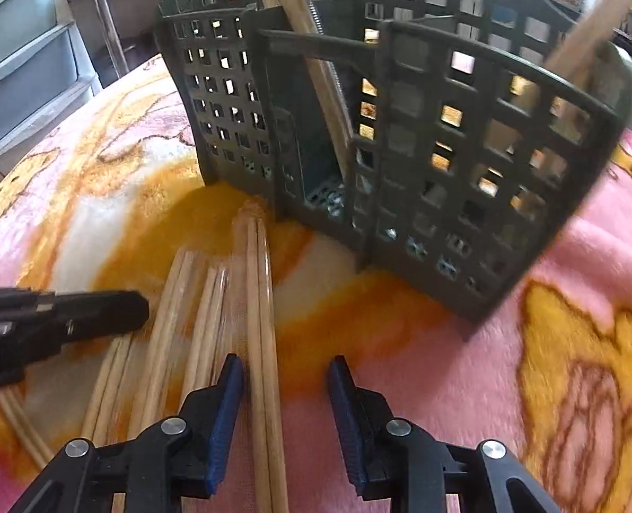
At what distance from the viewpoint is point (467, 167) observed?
85 millimetres

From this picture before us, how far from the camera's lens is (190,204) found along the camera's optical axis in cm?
17.8

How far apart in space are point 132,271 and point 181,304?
41 millimetres

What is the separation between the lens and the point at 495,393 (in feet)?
0.366

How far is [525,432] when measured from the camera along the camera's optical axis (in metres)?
0.100

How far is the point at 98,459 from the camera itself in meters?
0.054

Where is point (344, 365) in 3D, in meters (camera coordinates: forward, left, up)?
(0.109, -0.011, -0.038)

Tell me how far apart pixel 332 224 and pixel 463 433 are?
10.8cm

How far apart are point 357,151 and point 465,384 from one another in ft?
0.326

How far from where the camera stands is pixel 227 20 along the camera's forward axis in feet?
0.308

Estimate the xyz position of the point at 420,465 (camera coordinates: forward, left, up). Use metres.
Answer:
(0.059, -0.025, -0.046)

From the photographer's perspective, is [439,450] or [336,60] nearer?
[439,450]

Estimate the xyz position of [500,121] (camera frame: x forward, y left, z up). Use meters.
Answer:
(0.068, -0.047, 0.035)

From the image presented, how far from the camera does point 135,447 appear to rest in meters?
0.058

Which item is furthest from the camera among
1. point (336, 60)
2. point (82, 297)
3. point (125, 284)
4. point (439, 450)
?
point (125, 284)

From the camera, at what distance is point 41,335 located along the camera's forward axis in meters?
0.086

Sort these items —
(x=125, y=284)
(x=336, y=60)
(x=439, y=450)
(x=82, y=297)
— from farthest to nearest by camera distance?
(x=125, y=284)
(x=82, y=297)
(x=336, y=60)
(x=439, y=450)

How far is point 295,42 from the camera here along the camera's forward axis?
88 millimetres

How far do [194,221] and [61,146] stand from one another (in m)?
0.242

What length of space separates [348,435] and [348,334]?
5.4 centimetres

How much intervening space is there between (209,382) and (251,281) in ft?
0.159

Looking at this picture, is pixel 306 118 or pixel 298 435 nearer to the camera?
pixel 298 435

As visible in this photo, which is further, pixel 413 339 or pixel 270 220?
pixel 270 220
